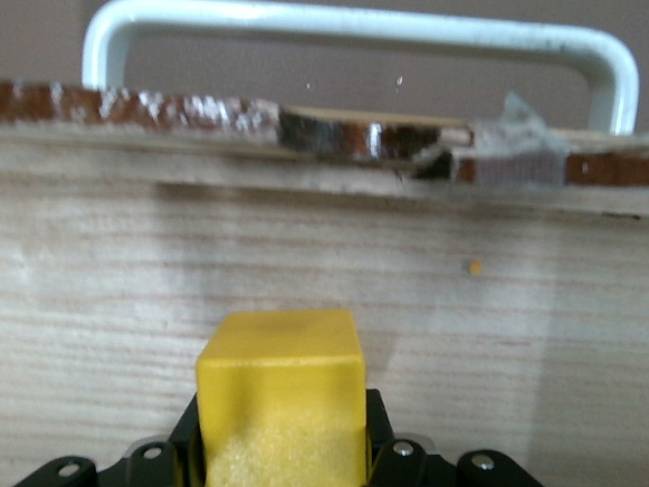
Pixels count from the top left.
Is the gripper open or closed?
The gripper appears to be partly open, with its jaws on either side of a yellow block.
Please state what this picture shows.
The picture shows a yellow block between the black jaws of a gripper, above a pale wood-grained surface.
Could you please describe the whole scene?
A yellow block sits between black gripper parts at the bottom of the view, against a pale surface with wood grain. Beyond it runs a worn edge with shiny brown patches and what looks like a piece of translucent tape. A pale, rounded handle-like bar is visible at the top against a greyish-brown background.
How far are the yellow block at column 282, row 423 and the spot at column 54, row 393 from each other, in centimeters? Round it.
Roughly 11 centimeters
